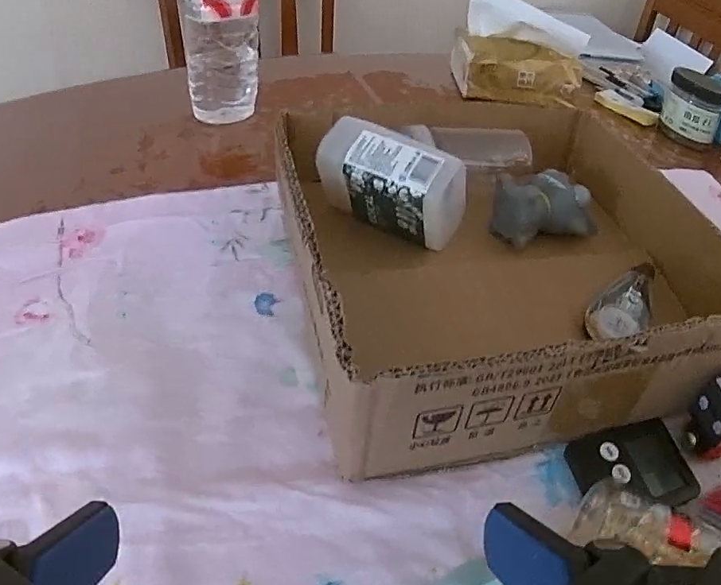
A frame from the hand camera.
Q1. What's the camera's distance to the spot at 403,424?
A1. About 9.1 inches.

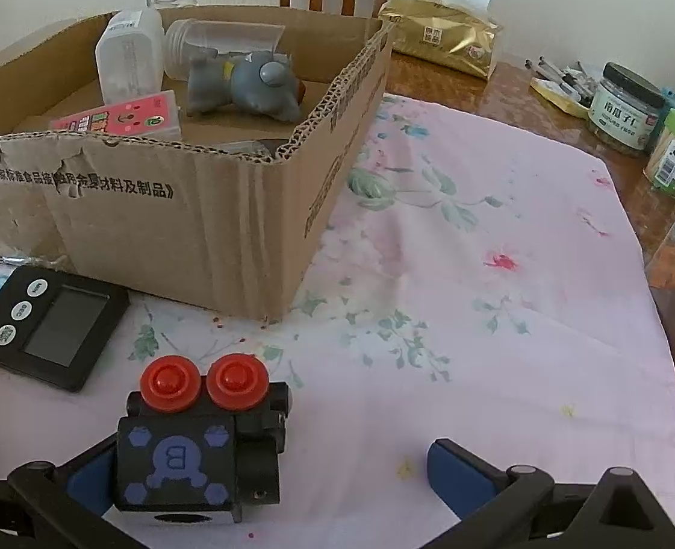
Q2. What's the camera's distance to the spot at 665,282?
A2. About 8.7 inches.

